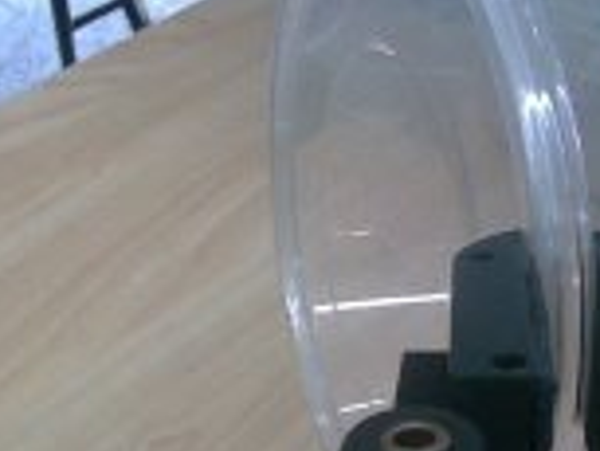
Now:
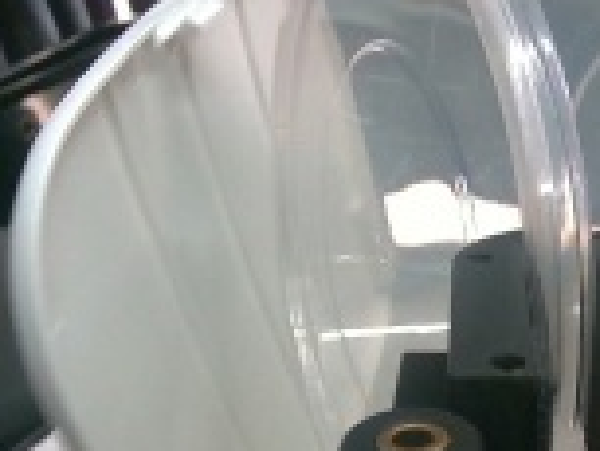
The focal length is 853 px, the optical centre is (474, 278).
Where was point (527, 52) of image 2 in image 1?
moved
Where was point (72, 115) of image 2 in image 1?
out of view
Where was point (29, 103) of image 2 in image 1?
out of view
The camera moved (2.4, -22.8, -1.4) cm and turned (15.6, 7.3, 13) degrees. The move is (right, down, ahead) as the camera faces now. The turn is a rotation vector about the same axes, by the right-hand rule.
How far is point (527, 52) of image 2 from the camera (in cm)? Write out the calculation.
Same point in image 1: it moved, so can't triangulate
Estimated depth ≈ 10.0 cm
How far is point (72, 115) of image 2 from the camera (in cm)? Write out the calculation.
Same point in image 1: out of view, so can't triangulate
Estimated depth ≈ 15.8 cm
